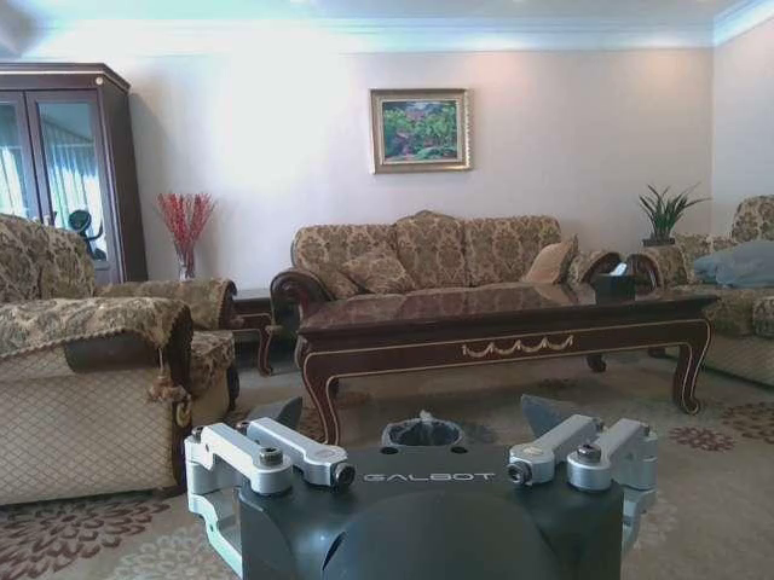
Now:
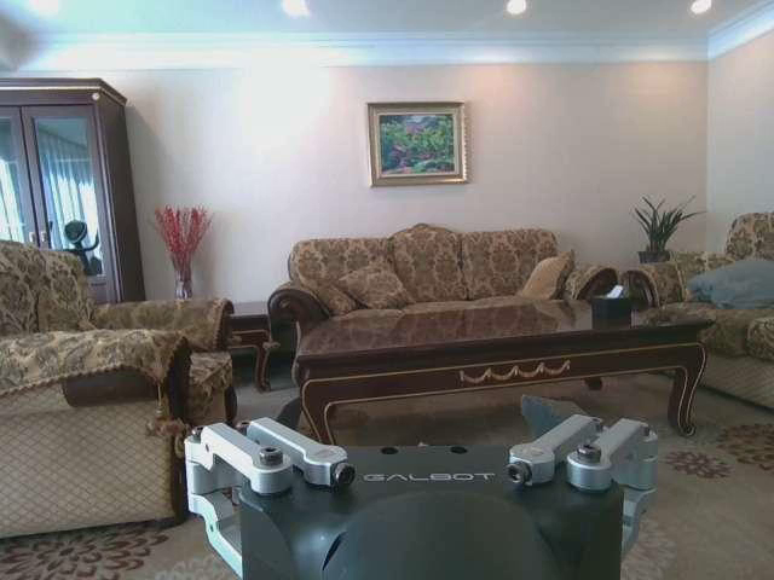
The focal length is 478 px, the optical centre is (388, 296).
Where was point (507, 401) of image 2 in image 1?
[509, 383]
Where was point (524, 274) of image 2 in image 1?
[527, 261]
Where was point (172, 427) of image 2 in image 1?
[173, 392]
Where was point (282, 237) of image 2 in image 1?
[285, 224]
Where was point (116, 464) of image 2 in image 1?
[118, 432]
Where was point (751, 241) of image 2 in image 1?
[757, 223]
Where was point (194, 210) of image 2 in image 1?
[197, 197]
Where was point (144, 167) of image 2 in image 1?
[147, 154]
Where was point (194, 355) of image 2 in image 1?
[196, 332]
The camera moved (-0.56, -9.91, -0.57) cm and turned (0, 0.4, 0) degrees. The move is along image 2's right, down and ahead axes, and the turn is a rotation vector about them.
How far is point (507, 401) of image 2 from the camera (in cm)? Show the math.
Same point in image 1: (509, 383)
Lens distortion: small
Corrected for the turn = (509, 383) rotated by (0, -0.4, 0) degrees = (505, 383)
Shift in y = 383 - 401 = -18 px
Pixels from centre = 383 - 296 = 87 px
Depth = (focal length × move down - pixels from centre × move ahead) / shift = (478 × (-9.91) - 87 × (-0.57)) / (-18) = (-4736.98 - (-49.59)) / (-18) = -4687.39 / (-18) = 260.4 cm
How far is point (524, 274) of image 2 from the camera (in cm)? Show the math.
Same point in image 1: (527, 261)
Lens distortion: small
Corrected for the turn = (527, 261) rotated by (0, -0.4, 0) degrees = (523, 261)
Shift in y = 261 - 274 = -13 px
Pixels from centre = 261 - 296 = -35 px
Depth = (focal length × move down - pixels from centre × move ahead) / shift = (478 × (-9.91) - (-35) × (-0.57)) / (-13) = (-4736.98 - 19.95) / (-13) = -4756.93 / (-13) = 365.9 cm
